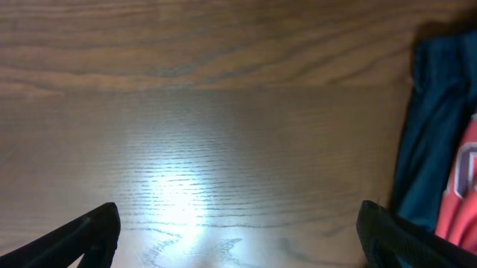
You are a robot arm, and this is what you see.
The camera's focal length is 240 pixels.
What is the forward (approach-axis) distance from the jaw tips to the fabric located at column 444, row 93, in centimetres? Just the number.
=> 15.4
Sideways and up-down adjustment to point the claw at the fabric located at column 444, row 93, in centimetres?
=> right: 19.8, up: 1.0
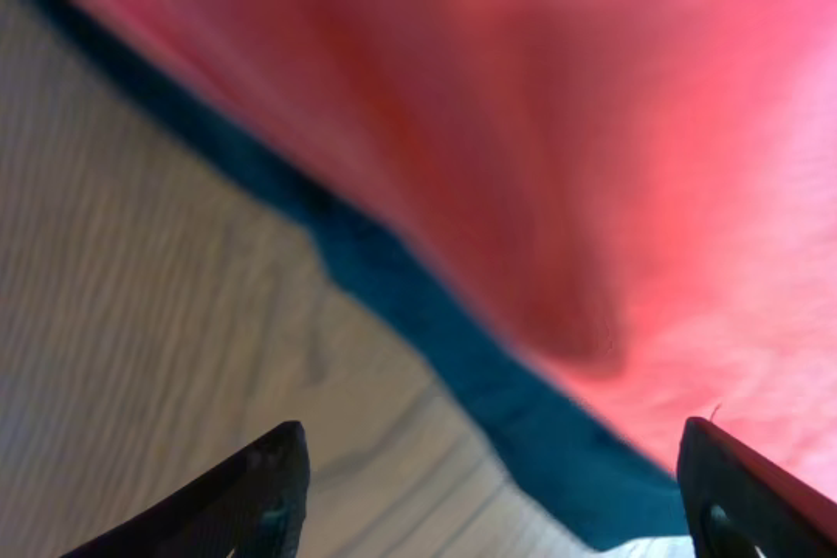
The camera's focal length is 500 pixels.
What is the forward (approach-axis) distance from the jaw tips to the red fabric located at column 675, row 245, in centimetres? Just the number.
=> 3.3
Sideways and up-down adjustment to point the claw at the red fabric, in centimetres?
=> right: 4.1, up: 3.1
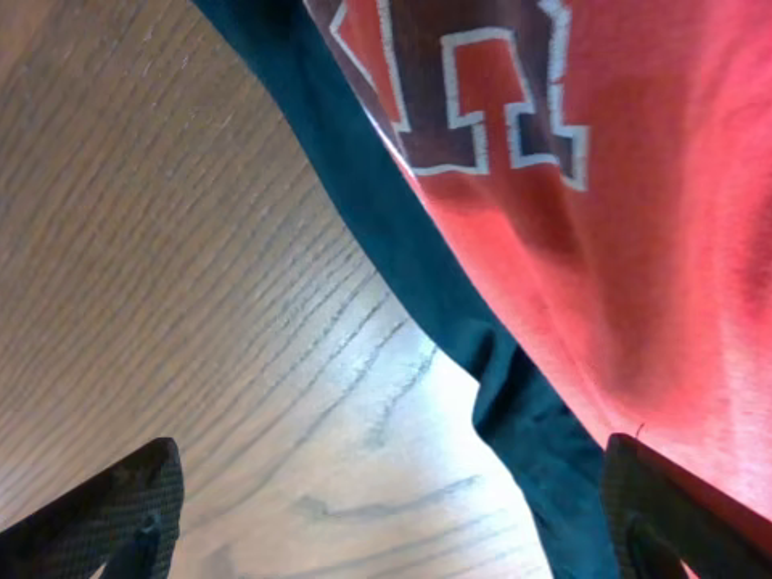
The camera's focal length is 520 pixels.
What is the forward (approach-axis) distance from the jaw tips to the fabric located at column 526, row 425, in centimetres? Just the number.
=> 4.8
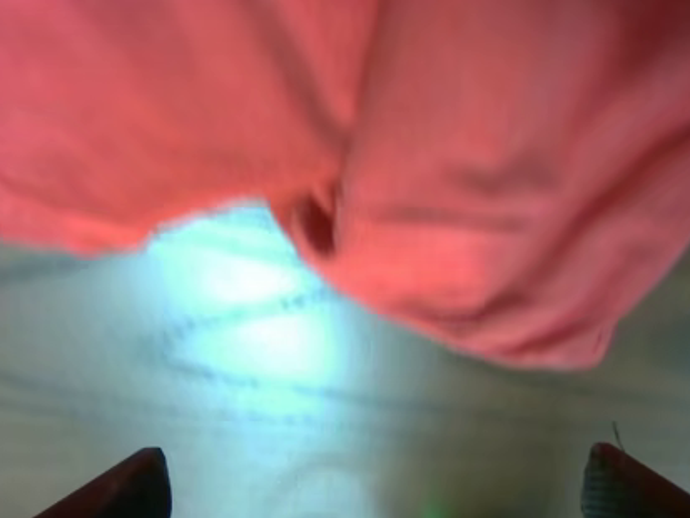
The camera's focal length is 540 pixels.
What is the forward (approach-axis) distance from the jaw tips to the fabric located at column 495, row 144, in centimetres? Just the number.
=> 12.6
